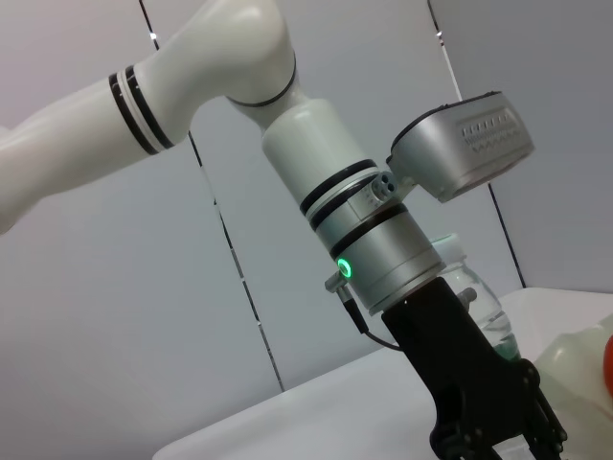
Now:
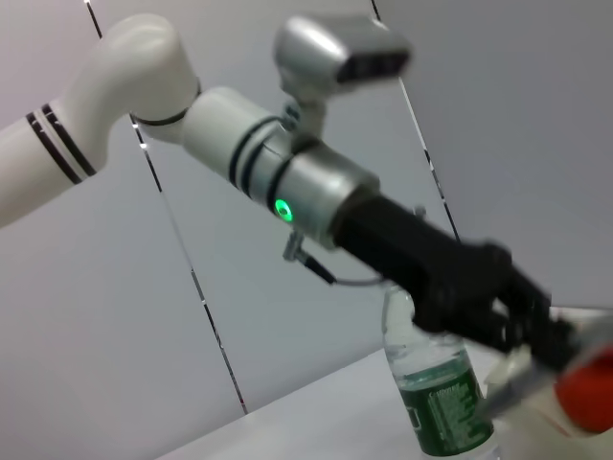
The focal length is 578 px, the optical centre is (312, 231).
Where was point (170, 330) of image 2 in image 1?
[210, 305]
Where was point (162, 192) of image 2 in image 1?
[202, 166]
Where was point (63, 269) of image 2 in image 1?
[107, 243]
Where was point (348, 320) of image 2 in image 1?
hidden
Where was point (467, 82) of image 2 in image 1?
[518, 58]
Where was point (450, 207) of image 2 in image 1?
[495, 189]
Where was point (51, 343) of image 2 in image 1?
[94, 315]
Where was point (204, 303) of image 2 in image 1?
[243, 280]
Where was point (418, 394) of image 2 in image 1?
hidden
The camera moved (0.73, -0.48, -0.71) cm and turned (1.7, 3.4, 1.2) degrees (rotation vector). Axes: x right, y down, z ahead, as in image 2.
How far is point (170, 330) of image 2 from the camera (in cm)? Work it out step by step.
Same point in image 1: (210, 305)
Lens distortion: small
Corrected for the turn = (210, 305) rotated by (-1.7, -3.4, -1.2) degrees = (175, 326)
Disparity in x = 175 - 170 = 5 px, too small to triangulate
Estimated depth ~ 80.2 cm
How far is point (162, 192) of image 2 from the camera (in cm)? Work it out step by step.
Same point in image 1: (202, 166)
Lens distortion: small
Corrected for the turn = (202, 166) rotated by (-1.7, -3.4, -1.2) degrees = (165, 185)
Disparity in y = 185 - 192 = -7 px, too small to triangulate
Estimated depth ~ 80.4 cm
